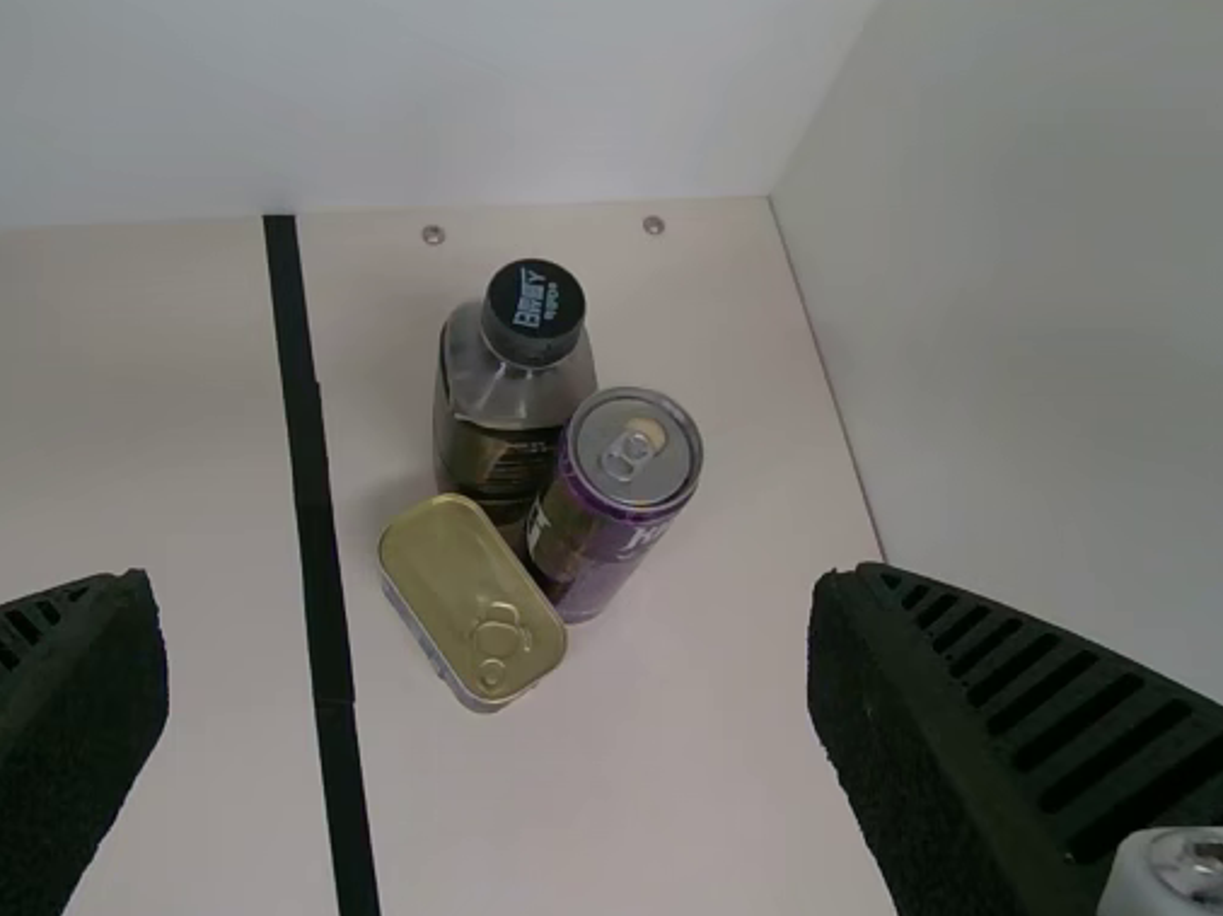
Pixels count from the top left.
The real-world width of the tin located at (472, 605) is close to 5.9 cm.
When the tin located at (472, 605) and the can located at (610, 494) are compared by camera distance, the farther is the tin.
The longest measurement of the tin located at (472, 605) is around 10.1 cm.
